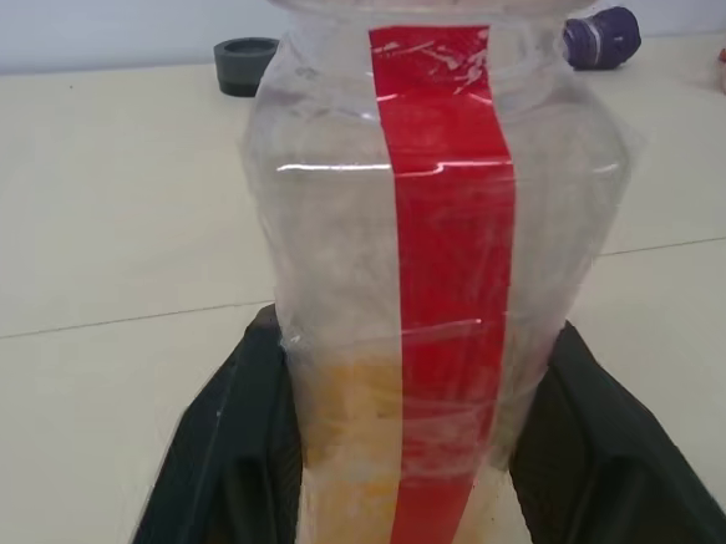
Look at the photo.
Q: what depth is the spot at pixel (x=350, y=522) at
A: 77 mm
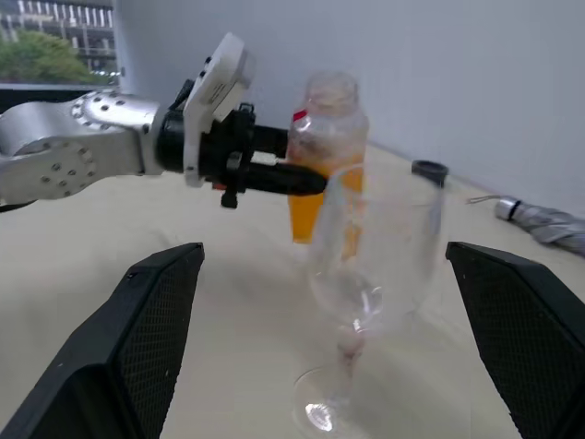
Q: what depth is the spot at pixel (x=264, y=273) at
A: 395 mm
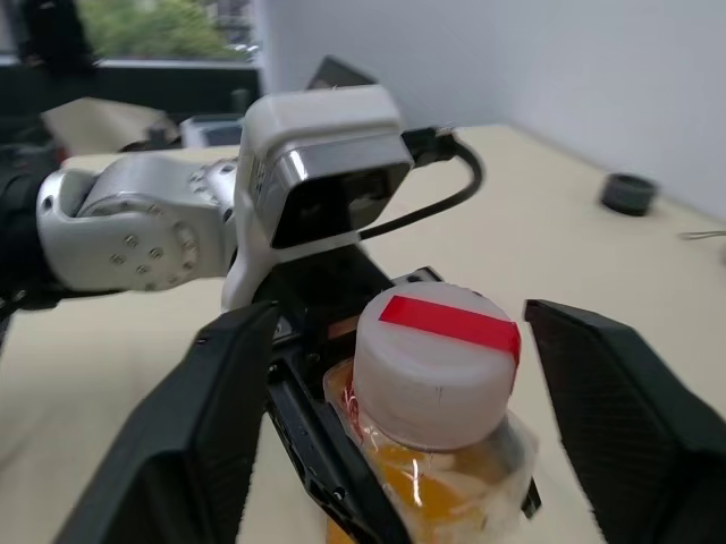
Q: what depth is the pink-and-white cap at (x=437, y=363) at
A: 98 mm
